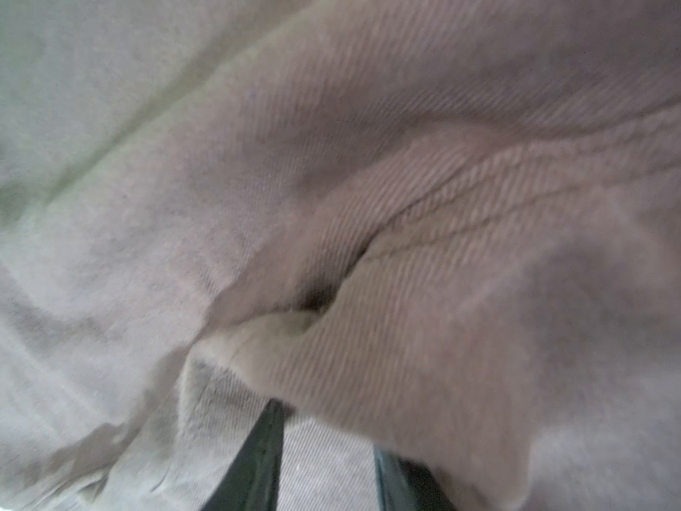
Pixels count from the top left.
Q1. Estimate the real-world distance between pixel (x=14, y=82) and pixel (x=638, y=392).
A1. 22.8 cm.

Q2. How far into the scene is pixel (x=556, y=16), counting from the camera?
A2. 6.1 cm.

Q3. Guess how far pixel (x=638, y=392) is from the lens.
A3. 7.4 cm.

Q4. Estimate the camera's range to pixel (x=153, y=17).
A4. 8.5 cm.

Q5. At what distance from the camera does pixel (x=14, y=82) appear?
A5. 10.7 cm.

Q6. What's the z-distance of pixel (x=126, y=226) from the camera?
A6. 10.1 cm.

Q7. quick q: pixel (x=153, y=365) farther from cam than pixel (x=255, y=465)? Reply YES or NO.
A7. YES.

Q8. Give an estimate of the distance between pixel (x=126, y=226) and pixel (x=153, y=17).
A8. 6.5 cm.

